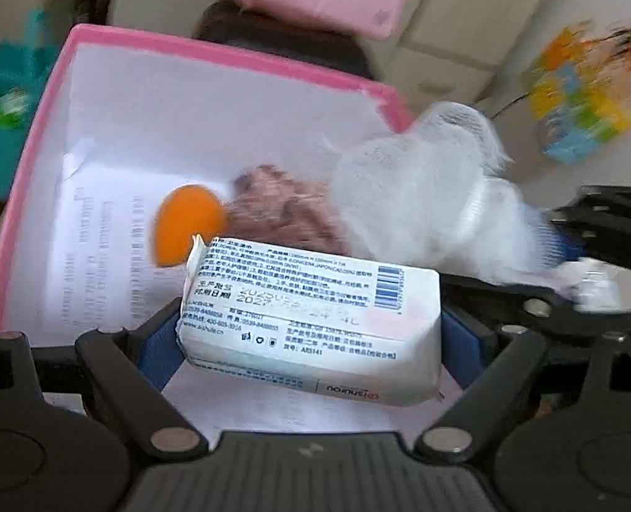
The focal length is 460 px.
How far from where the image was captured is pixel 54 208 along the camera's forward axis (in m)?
0.241

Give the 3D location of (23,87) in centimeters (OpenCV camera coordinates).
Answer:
(-55.4, -30.1, 70.8)

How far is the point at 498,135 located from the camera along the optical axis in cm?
120.2

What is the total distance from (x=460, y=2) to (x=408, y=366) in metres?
1.107

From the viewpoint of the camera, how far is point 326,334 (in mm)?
133

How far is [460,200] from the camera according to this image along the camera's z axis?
145mm

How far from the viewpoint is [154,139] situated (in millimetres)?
277

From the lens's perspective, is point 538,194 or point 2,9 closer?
point 2,9

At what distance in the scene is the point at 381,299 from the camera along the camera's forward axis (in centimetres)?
13.9

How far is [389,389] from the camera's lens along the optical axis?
0.130 metres

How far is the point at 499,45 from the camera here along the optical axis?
1.107 metres

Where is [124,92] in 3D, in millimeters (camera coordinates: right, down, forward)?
(-113, -94, 244)

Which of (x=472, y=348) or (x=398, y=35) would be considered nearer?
(x=472, y=348)

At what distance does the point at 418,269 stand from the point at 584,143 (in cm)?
92.4

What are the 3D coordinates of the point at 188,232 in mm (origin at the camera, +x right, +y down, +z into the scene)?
(-72, -13, 257)

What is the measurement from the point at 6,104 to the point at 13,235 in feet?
2.546

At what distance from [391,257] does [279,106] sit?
0.531ft

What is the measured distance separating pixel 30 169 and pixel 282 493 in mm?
159

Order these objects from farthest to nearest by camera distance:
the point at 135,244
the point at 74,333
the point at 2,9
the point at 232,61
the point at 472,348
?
the point at 2,9
the point at 135,244
the point at 232,61
the point at 74,333
the point at 472,348

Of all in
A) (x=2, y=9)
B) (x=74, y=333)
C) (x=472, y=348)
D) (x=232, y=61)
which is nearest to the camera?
(x=472, y=348)

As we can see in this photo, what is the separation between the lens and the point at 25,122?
2.209 feet

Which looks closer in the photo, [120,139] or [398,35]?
[120,139]

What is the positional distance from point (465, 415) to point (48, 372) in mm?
85
